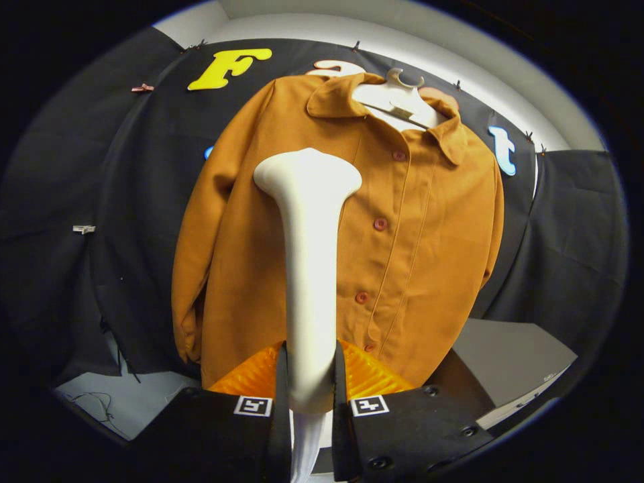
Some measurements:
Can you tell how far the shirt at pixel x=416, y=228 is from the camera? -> about 242 mm
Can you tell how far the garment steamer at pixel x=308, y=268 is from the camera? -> about 125 mm
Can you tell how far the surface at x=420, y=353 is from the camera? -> about 244 mm
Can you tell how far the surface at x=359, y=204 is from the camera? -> about 238 mm
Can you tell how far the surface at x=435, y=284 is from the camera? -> about 246 mm
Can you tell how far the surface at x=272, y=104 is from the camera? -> about 228 mm
